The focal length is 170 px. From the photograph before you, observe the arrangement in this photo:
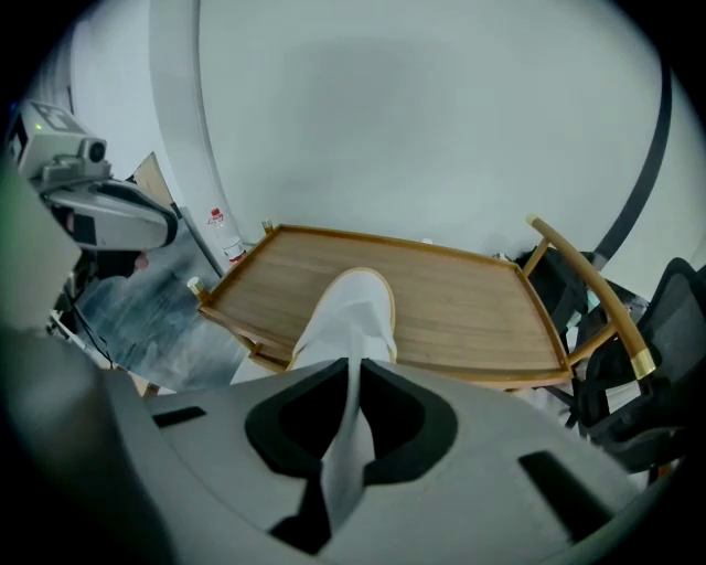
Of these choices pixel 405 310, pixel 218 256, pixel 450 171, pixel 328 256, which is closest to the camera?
pixel 405 310

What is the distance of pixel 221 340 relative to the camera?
2.086 ft

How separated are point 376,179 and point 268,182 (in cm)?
36.6

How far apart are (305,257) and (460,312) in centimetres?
32.1

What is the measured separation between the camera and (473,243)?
0.52 metres

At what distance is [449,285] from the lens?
295 millimetres

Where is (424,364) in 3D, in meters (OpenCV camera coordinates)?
(0.094, 0.115, 0.197)

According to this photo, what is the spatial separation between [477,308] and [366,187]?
43.6 cm

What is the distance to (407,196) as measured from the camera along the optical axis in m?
0.47

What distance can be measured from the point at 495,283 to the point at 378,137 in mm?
464

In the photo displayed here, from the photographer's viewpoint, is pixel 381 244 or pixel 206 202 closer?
pixel 381 244

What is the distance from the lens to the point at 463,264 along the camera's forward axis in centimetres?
33.4

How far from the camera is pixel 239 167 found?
0.45 meters

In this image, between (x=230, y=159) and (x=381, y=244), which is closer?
(x=381, y=244)

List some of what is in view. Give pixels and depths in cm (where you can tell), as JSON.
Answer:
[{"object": "slipper", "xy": [351, 309]}, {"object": "rimmed wood-grain tray", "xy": [464, 297], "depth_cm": 27.3}]

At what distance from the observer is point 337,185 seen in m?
0.48

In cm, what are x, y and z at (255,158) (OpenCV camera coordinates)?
(-32.8, -40.0, 43.2)

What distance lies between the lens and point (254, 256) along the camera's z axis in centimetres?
34.8
